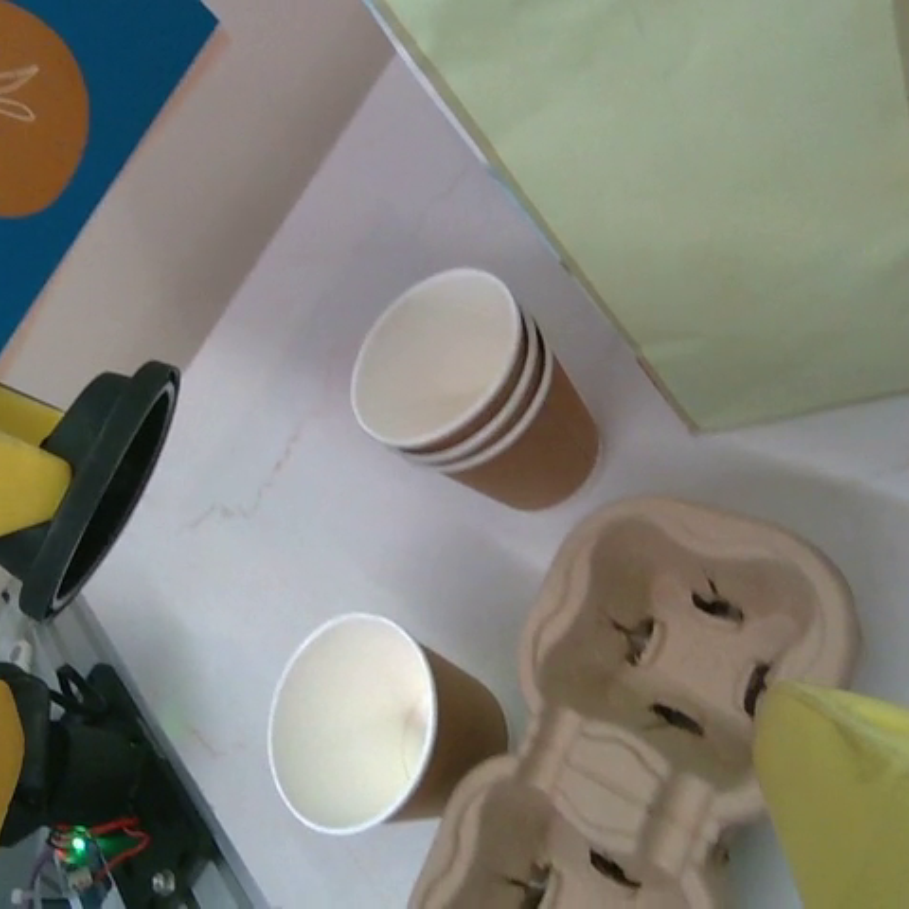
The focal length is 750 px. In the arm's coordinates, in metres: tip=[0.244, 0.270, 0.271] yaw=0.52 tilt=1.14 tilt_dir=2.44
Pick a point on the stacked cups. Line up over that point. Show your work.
Stacked cups: at (466, 398)
Spot straight below the gripper: (802, 850)
Error right in the picture ≈ -0.068 m
Error up in the picture ≈ 0.169 m
Picture right, in the arm's axes = (cos(yaw), sin(yaw)) = (cos(0.52), sin(0.52)) = (0.868, 0.497)
Picture up, in the arm's axes = (-sin(yaw), cos(yaw)) = (-0.497, 0.868)
Move = error right × picture right + error up × picture up = -0.068 × (0.868, 0.497) + 0.169 × (-0.497, 0.868) = (-0.143, 0.113) m
Target = tip + move = (0.244, 0.270) + (-0.143, 0.113) = (0.101, 0.383) m
Distance to move = √((-0.143)² + 0.113²) = 0.182 m
Lined up to begin with (within 0.02 m)? 0.182 ≥ 0.02, so no
